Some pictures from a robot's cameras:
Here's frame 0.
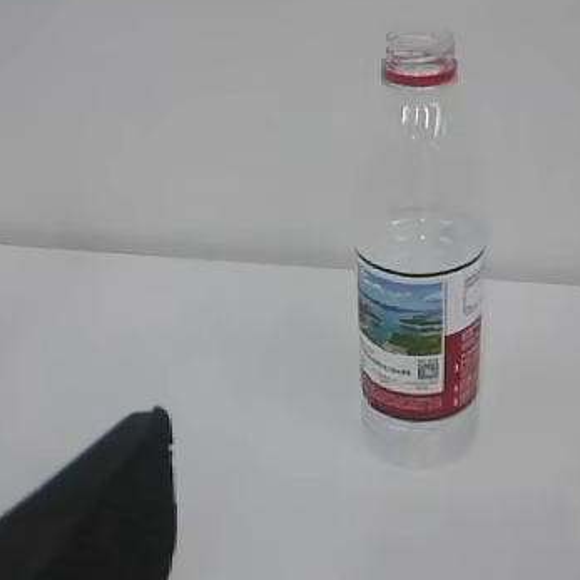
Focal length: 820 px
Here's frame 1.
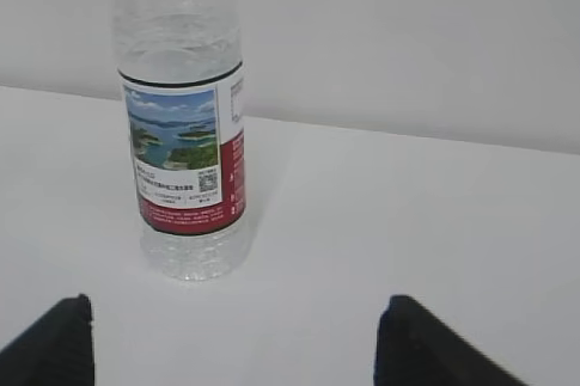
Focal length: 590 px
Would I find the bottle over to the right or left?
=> Left.
